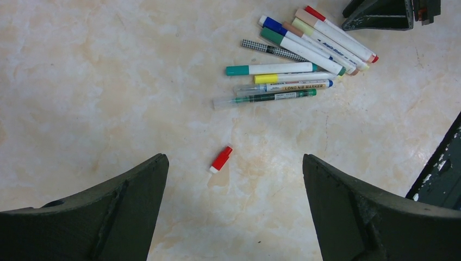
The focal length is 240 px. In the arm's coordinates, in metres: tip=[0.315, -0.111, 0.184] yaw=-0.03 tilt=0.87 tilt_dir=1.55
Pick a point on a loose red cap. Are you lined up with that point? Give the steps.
Loose red cap: pixel (221, 159)
Going straight down, the gripper lands at: (236, 144)
Error right in the image: about -0.019 m
Error up in the image: about -0.019 m
Image right, in the arm's axes = (cos(yaw), sin(yaw)) = (cos(-0.03), sin(-0.03)) = (1.000, -0.030)
Image up, in the arm's axes = (-sin(yaw), cos(yaw)) = (0.030, 1.000)
Move = error right * image right + error up * image up = -0.019 * (1.000, -0.030) + (-0.019) * (0.030, 1.000) = (-0.020, -0.018) m
Target = tip + move = (0.315, -0.111) + (-0.020, -0.018) = (0.295, -0.129) m
Length of the move = sqrt((-0.020)^2 + (-0.018)^2) = 0.027 m
Lined up (within 0.02 m)? 0.027 >= 0.02, so no
